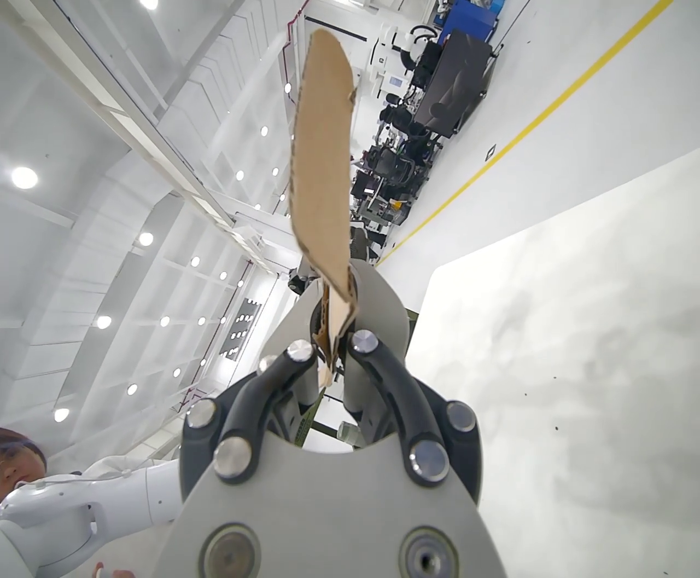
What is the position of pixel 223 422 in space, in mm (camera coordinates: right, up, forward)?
(-32, -39, 69)

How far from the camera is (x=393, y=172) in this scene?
326.2cm

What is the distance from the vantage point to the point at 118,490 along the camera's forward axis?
354 mm

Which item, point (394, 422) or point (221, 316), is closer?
point (394, 422)

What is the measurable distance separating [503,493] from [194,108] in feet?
15.958

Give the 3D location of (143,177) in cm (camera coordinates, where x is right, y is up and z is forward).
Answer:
(-285.8, 142.2, 359.1)

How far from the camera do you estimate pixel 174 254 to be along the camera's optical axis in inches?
177.50

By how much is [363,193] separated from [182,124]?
271.3cm

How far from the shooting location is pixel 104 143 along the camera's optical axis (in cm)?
306.4

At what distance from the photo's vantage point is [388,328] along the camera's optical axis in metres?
0.101

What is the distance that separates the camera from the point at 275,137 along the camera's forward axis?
5.713 m

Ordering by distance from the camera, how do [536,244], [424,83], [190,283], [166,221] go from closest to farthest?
1. [536,244]
2. [424,83]
3. [166,221]
4. [190,283]

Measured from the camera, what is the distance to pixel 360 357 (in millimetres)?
83

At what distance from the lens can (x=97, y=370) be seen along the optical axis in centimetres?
357.0

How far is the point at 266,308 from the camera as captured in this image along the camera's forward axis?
21.716ft

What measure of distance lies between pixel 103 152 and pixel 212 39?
7.286 feet

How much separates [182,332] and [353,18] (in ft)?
21.545

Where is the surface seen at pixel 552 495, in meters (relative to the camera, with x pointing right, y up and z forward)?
(0.194, -0.201, 0.216)

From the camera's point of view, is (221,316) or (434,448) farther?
(221,316)

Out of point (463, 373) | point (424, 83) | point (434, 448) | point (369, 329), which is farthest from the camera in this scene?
point (424, 83)

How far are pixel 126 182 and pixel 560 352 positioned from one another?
15.332 ft

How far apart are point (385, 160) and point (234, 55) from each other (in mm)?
3080

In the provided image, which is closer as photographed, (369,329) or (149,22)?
(369,329)
